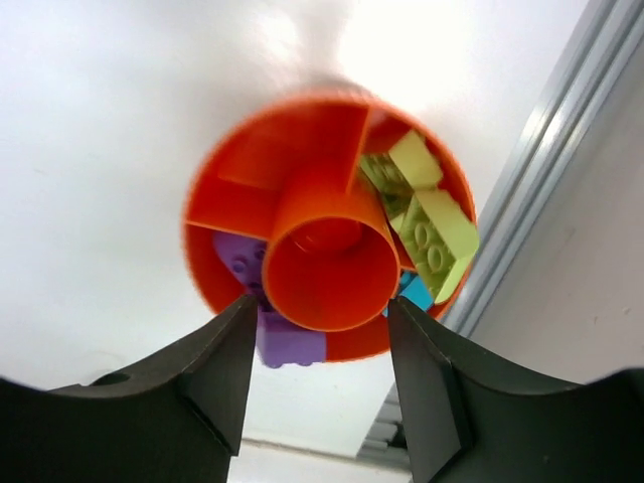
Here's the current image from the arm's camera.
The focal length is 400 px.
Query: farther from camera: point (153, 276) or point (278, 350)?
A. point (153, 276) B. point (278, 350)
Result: A.
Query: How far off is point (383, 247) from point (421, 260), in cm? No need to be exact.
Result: 2 cm
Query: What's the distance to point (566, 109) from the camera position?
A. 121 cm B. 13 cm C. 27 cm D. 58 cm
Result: C.
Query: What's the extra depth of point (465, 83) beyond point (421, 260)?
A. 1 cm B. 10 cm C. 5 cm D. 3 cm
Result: C.
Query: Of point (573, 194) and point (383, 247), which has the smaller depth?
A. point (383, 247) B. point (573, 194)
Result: A.
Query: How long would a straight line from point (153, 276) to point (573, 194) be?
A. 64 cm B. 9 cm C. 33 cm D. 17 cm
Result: C.
